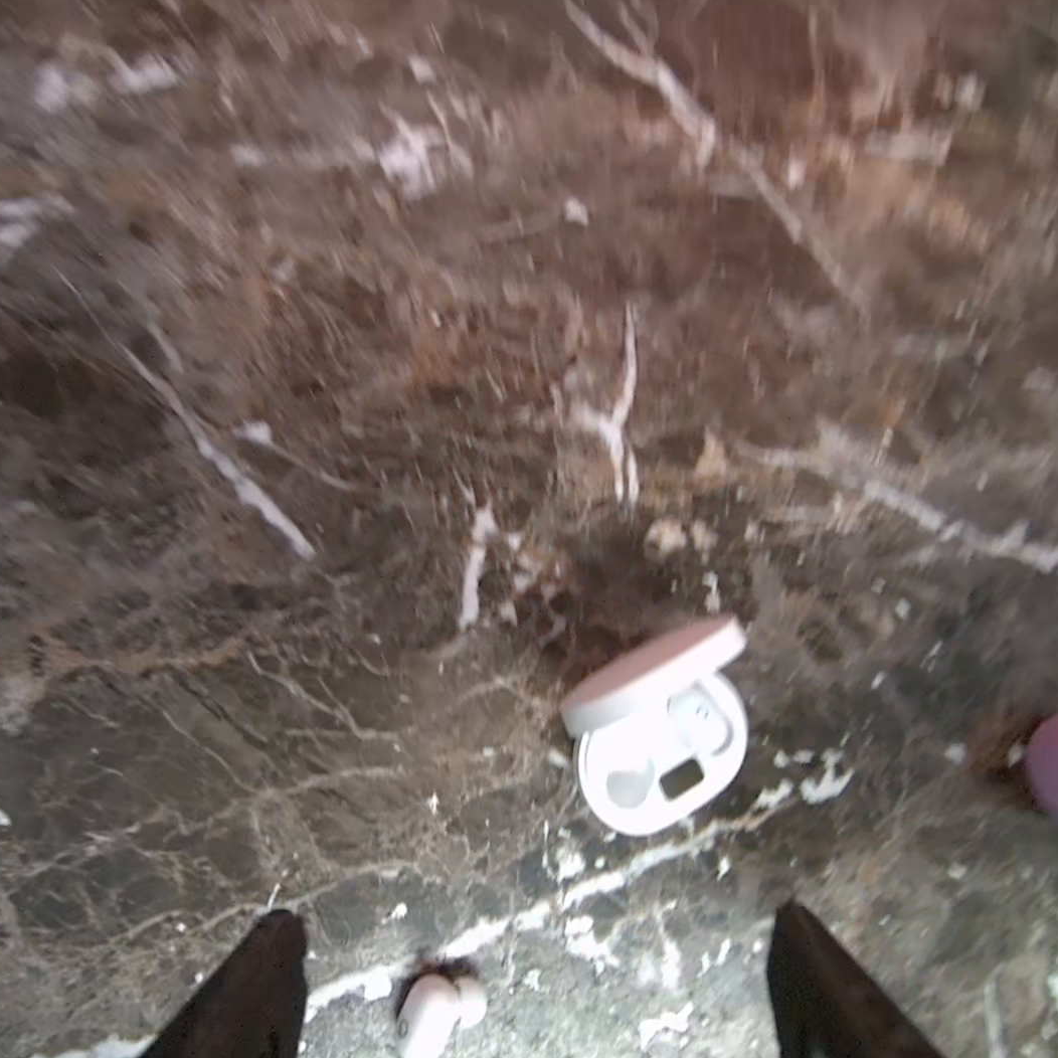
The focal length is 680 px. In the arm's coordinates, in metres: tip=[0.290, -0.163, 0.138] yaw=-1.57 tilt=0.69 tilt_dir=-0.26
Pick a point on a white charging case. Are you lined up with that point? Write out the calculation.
White charging case: at (653, 695)
Where the gripper would land, going straight down: (436, 809)
Error right in the image ≈ 0.052 m
Error up in the image ≈ 0.033 m
Image right, in the arm's axes = (cos(yaw), sin(yaw)) = (cos(-1.57), sin(-1.57)) = (0.001, -1.000)
Image up, in the arm's axes = (-sin(yaw), cos(yaw)) = (1.000, 0.001)
Move = error right · image right + error up · image up = 0.052 · (0.001, -1.000) + 0.033 · (1.000, 0.001) = (0.033, -0.052) m
Target = tip + move = (0.290, -0.163) + (0.033, -0.052) = (0.323, -0.215) m
Distance to move = √(0.033² + (-0.052)²) = 0.062 m
Lined up (within 0.02 m)? 0.062 ≥ 0.02, so no
